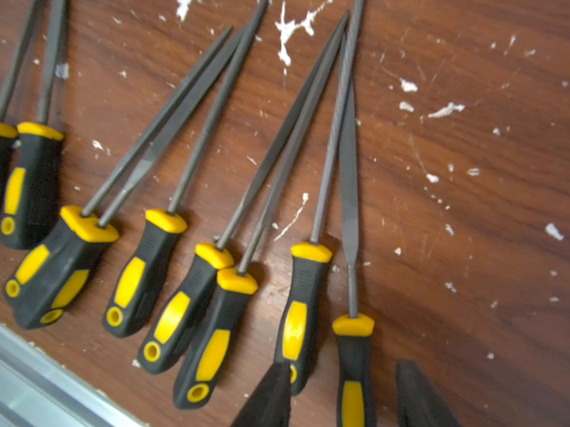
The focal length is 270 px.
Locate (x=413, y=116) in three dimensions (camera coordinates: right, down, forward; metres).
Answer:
(0.056, -0.039, 0.111)

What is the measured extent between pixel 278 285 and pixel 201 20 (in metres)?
0.132

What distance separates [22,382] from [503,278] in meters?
0.270

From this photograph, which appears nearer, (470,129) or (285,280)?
(470,129)

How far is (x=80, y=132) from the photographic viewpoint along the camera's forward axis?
0.583ft

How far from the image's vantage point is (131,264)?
143 mm

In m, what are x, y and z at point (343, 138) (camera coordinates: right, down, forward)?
(0.027, -0.031, 0.120)

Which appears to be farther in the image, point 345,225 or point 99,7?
point 99,7

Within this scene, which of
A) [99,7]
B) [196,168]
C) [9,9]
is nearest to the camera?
[196,168]

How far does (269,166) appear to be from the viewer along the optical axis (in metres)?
0.133

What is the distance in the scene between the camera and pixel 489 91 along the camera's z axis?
0.100 m

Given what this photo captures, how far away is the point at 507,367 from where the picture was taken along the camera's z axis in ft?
0.308

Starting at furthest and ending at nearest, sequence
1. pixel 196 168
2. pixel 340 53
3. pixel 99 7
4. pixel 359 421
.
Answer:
pixel 99 7 → pixel 196 168 → pixel 340 53 → pixel 359 421

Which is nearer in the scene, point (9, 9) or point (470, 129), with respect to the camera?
point (470, 129)

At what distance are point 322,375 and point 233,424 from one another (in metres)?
0.062

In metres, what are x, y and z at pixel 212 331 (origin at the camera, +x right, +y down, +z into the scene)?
(-0.030, 0.048, 0.123)

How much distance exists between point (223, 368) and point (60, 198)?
13.3 centimetres

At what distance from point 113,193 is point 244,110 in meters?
0.087

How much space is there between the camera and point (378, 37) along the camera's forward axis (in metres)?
0.118

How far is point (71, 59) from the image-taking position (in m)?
0.181

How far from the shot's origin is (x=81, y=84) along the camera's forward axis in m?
0.178

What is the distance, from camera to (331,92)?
0.410 feet

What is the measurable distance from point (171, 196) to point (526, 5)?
17.9 centimetres
